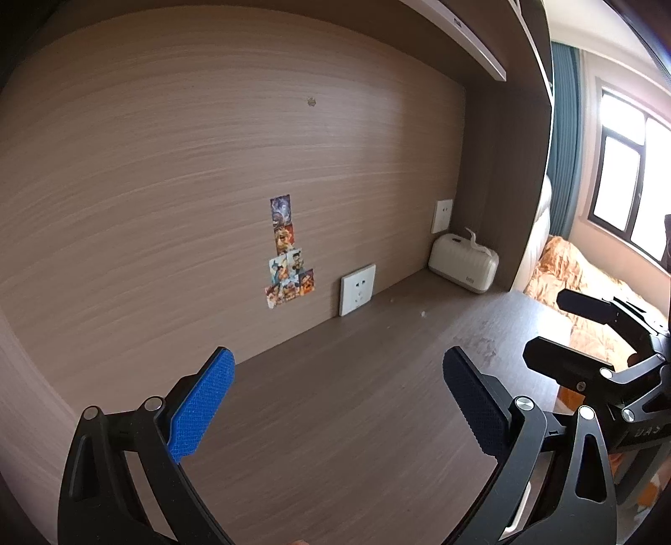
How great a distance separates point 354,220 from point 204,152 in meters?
0.26

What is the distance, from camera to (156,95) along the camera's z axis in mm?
153

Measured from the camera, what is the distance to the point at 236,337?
358 millimetres

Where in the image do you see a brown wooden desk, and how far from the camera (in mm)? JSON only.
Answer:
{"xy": [357, 419], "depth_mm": 312}

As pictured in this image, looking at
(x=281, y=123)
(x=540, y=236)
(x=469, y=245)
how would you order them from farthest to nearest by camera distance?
(x=540, y=236), (x=469, y=245), (x=281, y=123)

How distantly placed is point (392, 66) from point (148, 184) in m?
0.40

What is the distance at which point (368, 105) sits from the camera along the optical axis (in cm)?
32.3

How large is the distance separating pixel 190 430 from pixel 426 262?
2.197ft

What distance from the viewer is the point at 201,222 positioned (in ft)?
0.84

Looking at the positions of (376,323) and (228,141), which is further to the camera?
(376,323)

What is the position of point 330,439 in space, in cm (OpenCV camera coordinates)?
(-0.7, 20.3, 28.5)

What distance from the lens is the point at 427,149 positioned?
46.1cm

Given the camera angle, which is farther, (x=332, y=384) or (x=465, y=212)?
(x=465, y=212)

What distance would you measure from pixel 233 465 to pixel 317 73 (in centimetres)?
50.1

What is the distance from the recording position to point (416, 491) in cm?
21.8

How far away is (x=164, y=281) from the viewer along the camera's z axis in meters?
0.25

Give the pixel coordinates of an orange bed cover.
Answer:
(587, 285)

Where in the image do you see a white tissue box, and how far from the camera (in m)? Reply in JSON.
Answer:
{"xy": [463, 268], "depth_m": 0.573}

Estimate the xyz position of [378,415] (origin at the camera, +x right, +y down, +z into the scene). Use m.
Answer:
(0.059, 0.184, 0.317)

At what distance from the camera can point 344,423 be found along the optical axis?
30.6 cm
